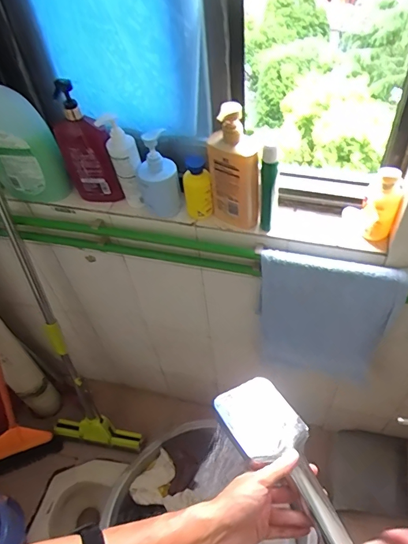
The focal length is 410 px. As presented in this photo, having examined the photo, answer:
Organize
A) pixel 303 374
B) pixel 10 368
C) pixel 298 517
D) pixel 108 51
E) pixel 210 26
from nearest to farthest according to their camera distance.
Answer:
1. pixel 298 517
2. pixel 210 26
3. pixel 108 51
4. pixel 303 374
5. pixel 10 368

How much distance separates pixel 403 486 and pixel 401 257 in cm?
101.6

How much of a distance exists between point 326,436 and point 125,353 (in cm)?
79.9

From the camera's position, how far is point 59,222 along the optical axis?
98.6cm

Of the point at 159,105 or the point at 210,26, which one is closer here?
the point at 210,26

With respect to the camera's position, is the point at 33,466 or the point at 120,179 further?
the point at 33,466

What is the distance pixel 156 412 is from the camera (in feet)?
5.211

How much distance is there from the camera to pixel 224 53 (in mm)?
710

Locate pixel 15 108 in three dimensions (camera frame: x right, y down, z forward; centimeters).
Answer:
(-36.4, -31.7, 88.0)

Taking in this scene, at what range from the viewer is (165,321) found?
1307 mm

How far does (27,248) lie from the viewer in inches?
43.31

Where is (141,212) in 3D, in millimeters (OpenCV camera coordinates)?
(-134, -127, 934)

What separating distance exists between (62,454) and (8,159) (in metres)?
1.104

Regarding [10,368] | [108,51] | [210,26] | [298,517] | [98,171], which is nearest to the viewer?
[298,517]

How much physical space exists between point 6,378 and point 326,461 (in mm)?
1161

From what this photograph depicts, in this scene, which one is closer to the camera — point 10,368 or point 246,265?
point 246,265

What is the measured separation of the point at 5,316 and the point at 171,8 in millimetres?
988

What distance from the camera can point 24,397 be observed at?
1491mm

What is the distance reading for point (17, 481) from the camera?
58.73 inches

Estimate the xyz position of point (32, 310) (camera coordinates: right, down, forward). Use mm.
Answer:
(-524, 124, 1322)

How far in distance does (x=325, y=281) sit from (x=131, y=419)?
109.8 centimetres

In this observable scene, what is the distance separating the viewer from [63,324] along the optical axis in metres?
1.361

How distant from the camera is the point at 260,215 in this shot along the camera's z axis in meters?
0.850
